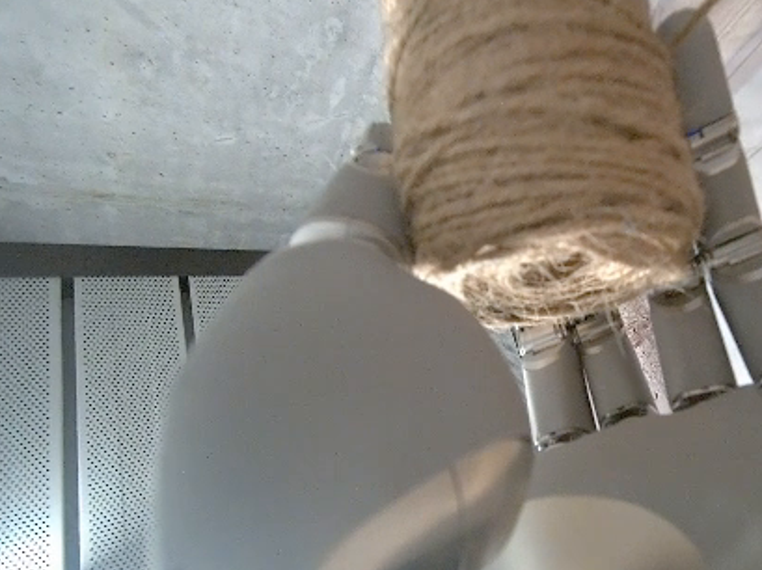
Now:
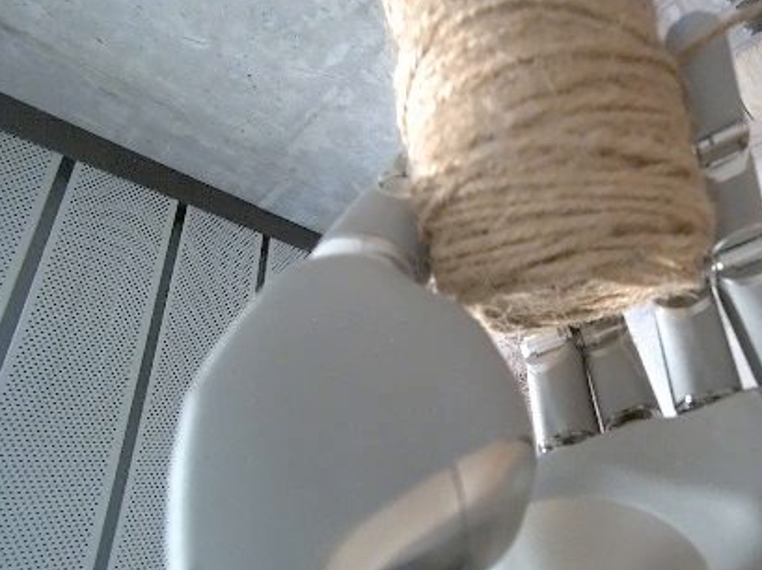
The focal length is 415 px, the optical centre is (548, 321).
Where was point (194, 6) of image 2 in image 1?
[212, 110]
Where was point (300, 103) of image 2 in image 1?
[325, 150]
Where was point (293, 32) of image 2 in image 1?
[294, 91]
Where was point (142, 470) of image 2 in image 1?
hidden
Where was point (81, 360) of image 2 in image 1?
hidden
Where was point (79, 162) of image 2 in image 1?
[190, 278]
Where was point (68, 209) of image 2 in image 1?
[198, 319]
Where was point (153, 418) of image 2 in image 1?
hidden
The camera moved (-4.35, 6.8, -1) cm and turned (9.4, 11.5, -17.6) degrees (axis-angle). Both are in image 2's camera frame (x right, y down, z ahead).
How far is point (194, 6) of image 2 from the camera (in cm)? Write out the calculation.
In image 1: (212, 110)
Lens distortion: small, but non-square pixels can throw off triangulation
Depth ≈ 77.3 cm
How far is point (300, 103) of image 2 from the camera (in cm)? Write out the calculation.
In image 1: (325, 150)
Lens distortion: small, but non-square pixels can throw off triangulation
Depth ≈ 97.1 cm
